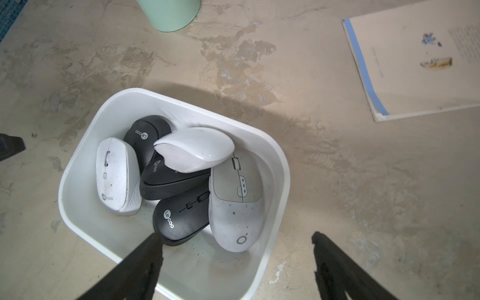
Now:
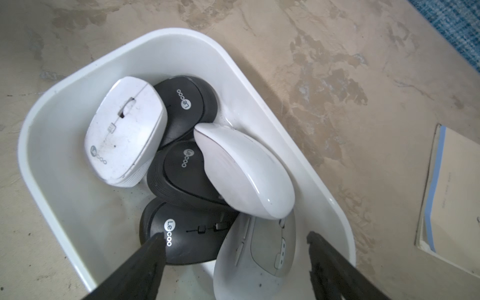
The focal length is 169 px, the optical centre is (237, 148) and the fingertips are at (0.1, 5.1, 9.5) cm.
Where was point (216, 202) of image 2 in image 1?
[185, 179]
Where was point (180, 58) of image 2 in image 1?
[126, 111]
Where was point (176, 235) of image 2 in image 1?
[174, 219]
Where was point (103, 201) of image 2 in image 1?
[128, 228]
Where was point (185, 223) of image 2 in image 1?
[177, 208]
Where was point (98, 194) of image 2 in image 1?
[122, 225]
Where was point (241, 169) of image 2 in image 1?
[180, 147]
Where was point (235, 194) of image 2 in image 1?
[183, 164]
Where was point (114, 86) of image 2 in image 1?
[97, 152]
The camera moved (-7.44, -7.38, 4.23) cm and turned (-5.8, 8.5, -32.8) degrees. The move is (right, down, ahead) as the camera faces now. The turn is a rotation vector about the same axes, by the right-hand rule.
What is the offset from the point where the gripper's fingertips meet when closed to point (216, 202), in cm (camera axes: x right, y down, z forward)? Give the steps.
In image 1: (185, 179)
Lens distortion: small
With the camera's turn undone = (185, 179) rotated by (5.8, -8.5, 32.8) degrees = (153, 122)
Shift in y = 122 − 202 = -80 px
Pixels from centre = 122 − 148 = -26 px
Depth = (focal length × move down − pixels from centre × move ahead) / shift = (169 × (-7.38) − (-26) × 4.23) / (-80) = (-1247.22 − (-109.98)) / (-80) = -1137.24 / (-80) = 14.2 cm
Right of the camera ≈ -1.8 cm
Down from the camera ≈ 4.2 cm
From the fingertips = (right, down, depth) − fingertips = (-1.8, 4.2, 14.2) − (0.1, 5.1, 9.5) = (-1.9, -0.9, 4.7) cm
Between the fingers? no
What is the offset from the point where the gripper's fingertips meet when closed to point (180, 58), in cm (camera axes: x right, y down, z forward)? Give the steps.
In image 1: (126, 111)
Lens distortion: small
With the camera's turn undone = (126, 111) rotated by (5.8, -8.5, 32.8) degrees = (132, 17)
Shift in x = 132 − 180 = -48 px
Pixels from centre = 132 − 237 = -105 px
Depth = (focal length × move right − pixels from centre × move ahead) / shift = (169 × (-7.44) − (-105) × 4.23) / (-48) = (-1257.36 − (-444.15)) / (-48) = -813.21 / (-48) = 16.9 cm
Right of the camera ≈ -5.7 cm
Down from the camera ≈ -8.4 cm
From the fingertips = (right, down, depth) − fingertips = (-5.7, -8.4, 16.9) − (0.1, 5.1, 9.5) = (-5.8, -13.5, 7.4) cm
Between the fingers? no
